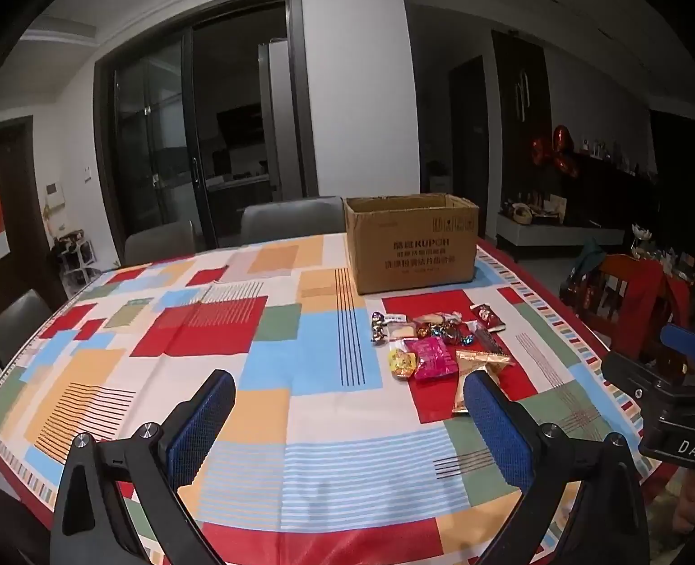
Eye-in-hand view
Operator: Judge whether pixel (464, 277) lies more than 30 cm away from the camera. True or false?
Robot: True.
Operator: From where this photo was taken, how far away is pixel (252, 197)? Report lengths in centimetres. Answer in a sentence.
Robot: From where the picture was taken, pixel (252, 197) is about 329.0 cm away.
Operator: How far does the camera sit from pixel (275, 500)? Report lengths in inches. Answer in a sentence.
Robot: Relative to the camera, pixel (275, 500) sits at a depth of 7.3 in.
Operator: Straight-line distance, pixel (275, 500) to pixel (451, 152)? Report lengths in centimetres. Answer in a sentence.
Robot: Pixel (275, 500) and pixel (451, 152) are 391.2 cm apart.
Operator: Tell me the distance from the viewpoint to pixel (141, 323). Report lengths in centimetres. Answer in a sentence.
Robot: The distance between the lens and pixel (141, 323) is 46.8 cm.
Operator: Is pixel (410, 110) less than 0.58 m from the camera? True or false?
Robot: False.
